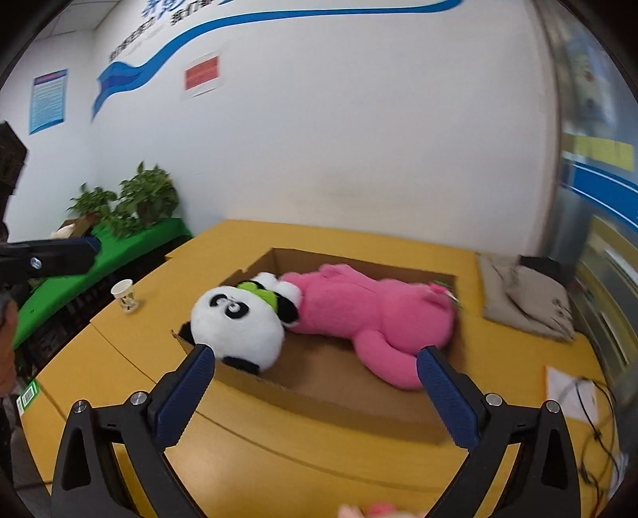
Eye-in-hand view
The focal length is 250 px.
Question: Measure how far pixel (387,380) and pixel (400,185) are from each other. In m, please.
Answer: Roughly 0.658 meters in a straight line.

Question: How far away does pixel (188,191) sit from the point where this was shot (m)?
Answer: It's roughly 1.116 meters from the lens.

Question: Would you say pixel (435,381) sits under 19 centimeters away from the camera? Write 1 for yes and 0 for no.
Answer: 1

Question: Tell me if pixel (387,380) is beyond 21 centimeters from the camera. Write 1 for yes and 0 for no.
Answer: 1

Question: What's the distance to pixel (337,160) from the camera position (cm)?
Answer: Maybe 80.2 centimeters.

